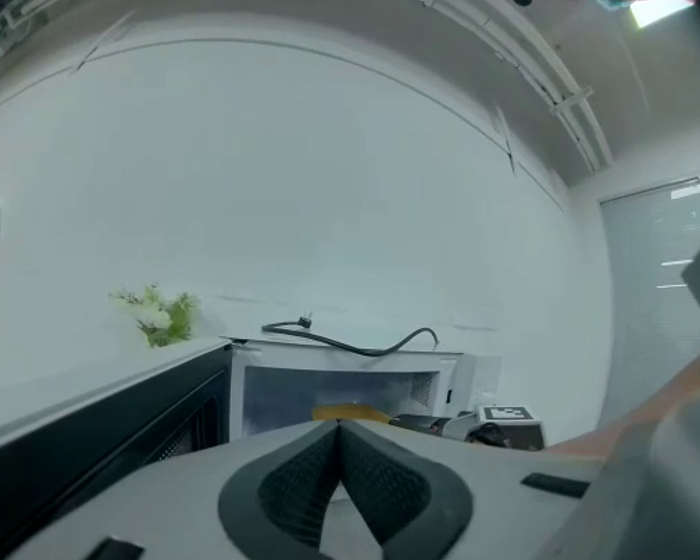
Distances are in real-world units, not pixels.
Euclidean distance point (x=431, y=124) to point (x=296, y=305): 1.07 metres.
range offset point (x=431, y=124) behind point (x=403, y=160): 0.12 metres.
point (x=352, y=325) depth value: 0.59 metres.
